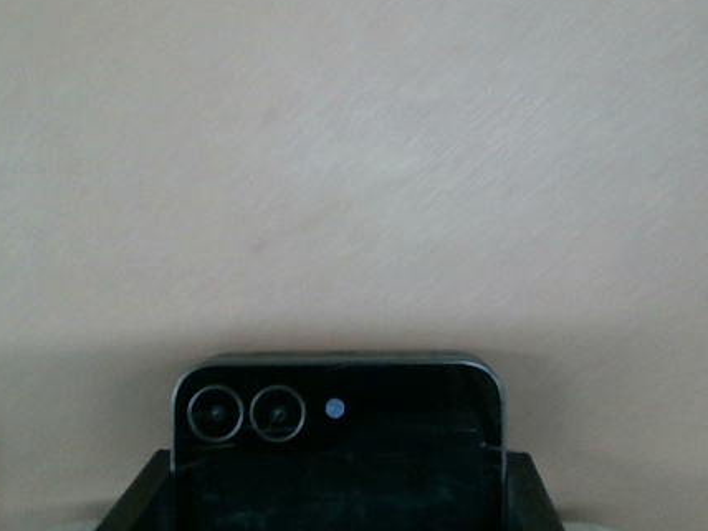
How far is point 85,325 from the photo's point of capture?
159mm

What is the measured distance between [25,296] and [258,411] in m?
0.068

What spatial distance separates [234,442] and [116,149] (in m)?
0.076

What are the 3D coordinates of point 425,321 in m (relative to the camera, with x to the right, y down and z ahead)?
(0.018, 0.014, 0.156)

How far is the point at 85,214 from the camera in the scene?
6.24 inches

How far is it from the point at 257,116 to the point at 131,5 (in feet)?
0.138

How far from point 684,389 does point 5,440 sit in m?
0.165

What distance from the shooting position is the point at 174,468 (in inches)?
5.50

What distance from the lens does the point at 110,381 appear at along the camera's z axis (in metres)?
0.159

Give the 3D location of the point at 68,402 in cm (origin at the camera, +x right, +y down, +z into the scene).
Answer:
(-6.9, 3.3, 15.9)

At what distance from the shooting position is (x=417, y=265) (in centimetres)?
15.6

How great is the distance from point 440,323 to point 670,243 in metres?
0.060

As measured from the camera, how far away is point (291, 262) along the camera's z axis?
0.157 m

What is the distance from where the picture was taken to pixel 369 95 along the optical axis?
0.156 m

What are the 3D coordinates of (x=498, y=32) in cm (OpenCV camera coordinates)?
(3.6, -5.8, 15.5)

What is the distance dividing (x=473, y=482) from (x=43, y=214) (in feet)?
0.390

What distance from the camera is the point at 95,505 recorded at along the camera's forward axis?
0.523ft

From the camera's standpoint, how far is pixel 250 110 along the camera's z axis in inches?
6.18
